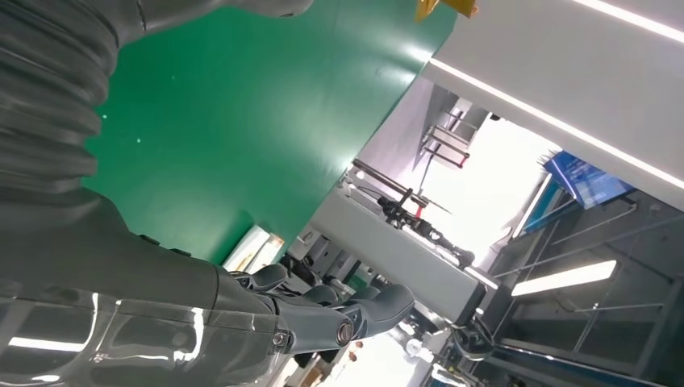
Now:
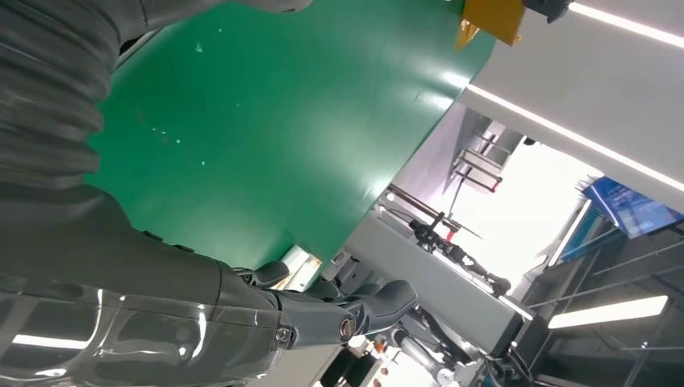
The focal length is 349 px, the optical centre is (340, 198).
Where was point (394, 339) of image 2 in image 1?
hidden
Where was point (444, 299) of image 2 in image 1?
[411, 273]
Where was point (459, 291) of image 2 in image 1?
[426, 265]
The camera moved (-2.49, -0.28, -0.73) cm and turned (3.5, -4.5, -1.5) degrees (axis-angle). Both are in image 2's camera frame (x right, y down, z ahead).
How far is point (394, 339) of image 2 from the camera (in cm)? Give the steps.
Match in image 1: hidden, so can't triangulate
Depth: about 184.9 cm
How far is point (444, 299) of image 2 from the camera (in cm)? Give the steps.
Match in image 1: (411, 273)
Lens distortion: small
Corrected for the turn = (411, 273) rotated by (-3.5, 4.5, 1.5) degrees = (439, 300)
Shift in x = 439 - 444 = -5 px, too small to triangulate
Depth: about 159.7 cm
